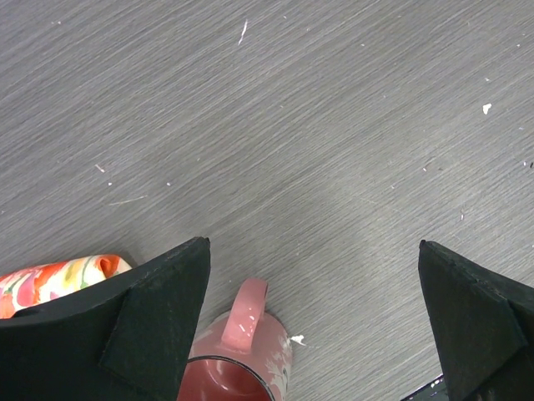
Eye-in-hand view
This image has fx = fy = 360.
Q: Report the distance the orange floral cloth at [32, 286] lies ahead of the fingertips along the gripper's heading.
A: Something like 0.053 metres.
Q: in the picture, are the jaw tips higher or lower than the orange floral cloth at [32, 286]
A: In the picture, the jaw tips appear higher than the orange floral cloth at [32, 286].
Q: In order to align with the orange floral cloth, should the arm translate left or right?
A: Pretty sure it's left.
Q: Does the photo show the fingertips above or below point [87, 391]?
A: The fingertips appear above point [87, 391] in the photo.
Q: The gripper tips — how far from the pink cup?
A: The fingertips are 0.113 metres from the pink cup.
